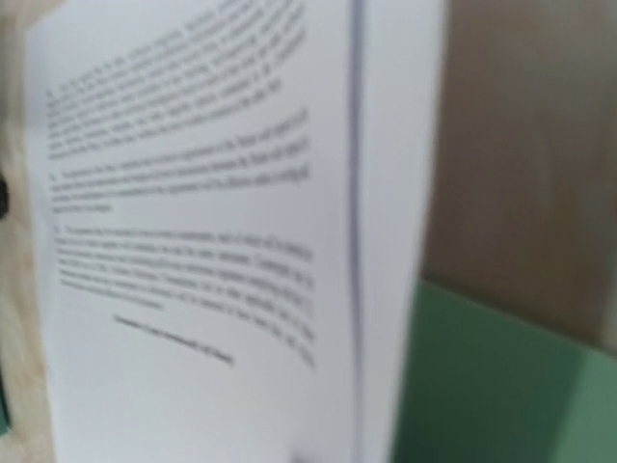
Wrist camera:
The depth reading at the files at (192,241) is 0.138 m.
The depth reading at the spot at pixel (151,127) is 0.146 m.
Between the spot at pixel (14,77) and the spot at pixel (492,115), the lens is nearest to the spot at pixel (492,115).
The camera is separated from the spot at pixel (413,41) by 0.088 m.
